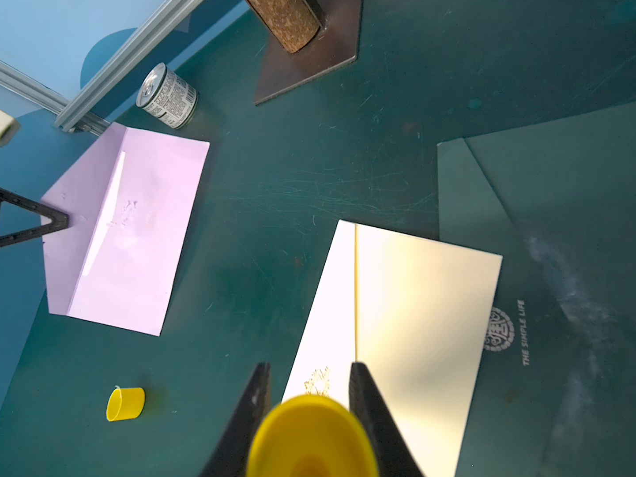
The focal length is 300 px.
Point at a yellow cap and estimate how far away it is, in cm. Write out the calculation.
Pixel: (126, 405)
Endpoints: (107, 403), (144, 405)
Size in the image = sqrt((144 - 107)^2 + (405 - 403)^2) = 37 px
Physical size ≈ 3.9 cm
Depth = focal length * physical size / size in the image = 300 * 3.9 / 37 = 31.6 cm
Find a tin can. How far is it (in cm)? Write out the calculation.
Pixel: (168, 93)
Endpoints: (144, 80), (193, 112)
Size in the image = sqrt((193 - 144)^2 + (112 - 80)^2) = 59 px
Physical size ≈ 9.1 cm
Depth = focal length * physical size / size in the image = 300 * 9.1 / 59 = 46.3 cm
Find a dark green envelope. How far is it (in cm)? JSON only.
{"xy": [593, 187], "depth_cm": 15.5}
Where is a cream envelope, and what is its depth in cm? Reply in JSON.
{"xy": [423, 315], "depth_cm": 18.2}
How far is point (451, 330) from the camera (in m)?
0.170
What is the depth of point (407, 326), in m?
0.185
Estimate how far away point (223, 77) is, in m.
0.462
